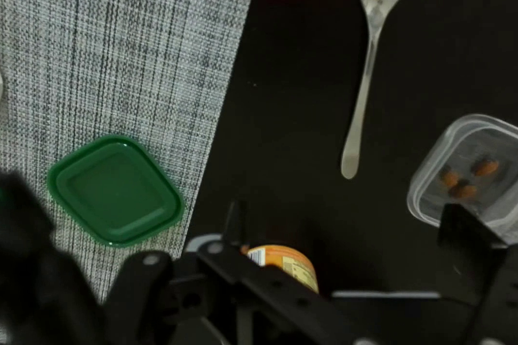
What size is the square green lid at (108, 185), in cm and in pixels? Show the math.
Actual span ≈ 9.0 cm
Edges: (80, 148), (148, 237)
Span in pixels = √((148 - 80)² + (237 - 148)²) = 112 px
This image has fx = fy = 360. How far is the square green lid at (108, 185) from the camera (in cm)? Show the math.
Depth = focal length × actual span / span in pixels = 360 × 9.0 / 112 = 28.9 cm
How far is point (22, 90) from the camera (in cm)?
25.1
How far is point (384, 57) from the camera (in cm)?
24.6
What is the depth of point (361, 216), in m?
0.308
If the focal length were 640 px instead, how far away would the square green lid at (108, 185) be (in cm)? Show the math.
Depth = focal length × actual span / span in pixels = 640 × 9.0 / 112 = 51.4 cm
